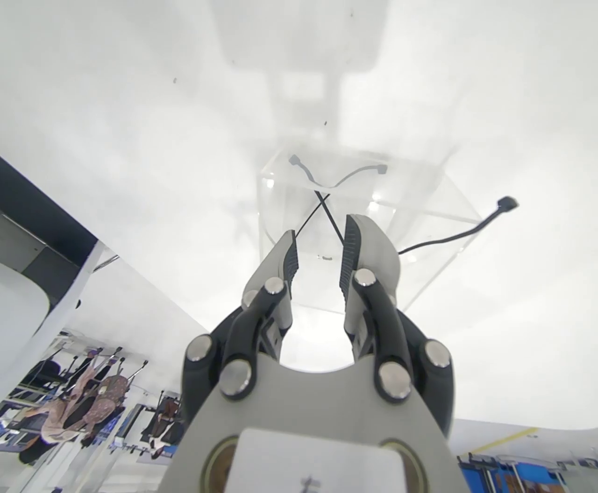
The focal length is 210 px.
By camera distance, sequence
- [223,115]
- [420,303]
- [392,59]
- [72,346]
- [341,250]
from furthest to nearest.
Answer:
[72,346] → [420,303] → [341,250] → [223,115] → [392,59]

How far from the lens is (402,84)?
91mm

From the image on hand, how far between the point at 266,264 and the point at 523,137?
0.133m

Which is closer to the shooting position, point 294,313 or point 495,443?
point 294,313

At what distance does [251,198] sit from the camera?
0.143 metres

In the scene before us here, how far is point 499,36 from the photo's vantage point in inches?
3.05

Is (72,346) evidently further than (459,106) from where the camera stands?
Yes

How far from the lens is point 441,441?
47mm

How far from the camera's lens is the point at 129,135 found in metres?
0.123

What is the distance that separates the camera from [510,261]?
143mm

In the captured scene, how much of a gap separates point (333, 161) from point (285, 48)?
0.175ft

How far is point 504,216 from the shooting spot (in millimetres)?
123

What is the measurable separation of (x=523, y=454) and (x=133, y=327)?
5.671 metres

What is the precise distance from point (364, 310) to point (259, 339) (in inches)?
1.49

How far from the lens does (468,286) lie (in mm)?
166

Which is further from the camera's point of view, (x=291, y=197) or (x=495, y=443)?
(x=495, y=443)

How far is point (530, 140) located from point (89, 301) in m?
2.920

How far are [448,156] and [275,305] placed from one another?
110 mm

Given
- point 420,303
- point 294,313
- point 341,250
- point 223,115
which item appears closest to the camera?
point 223,115

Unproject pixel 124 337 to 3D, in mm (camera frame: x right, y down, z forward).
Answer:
(-2206, 1227, 2385)

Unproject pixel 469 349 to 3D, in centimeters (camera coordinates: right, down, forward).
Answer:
(16.6, 12.9, 22.6)

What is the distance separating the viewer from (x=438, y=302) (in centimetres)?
18.5

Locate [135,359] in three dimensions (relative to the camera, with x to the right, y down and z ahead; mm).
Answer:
(-2484, 1766, 2860)
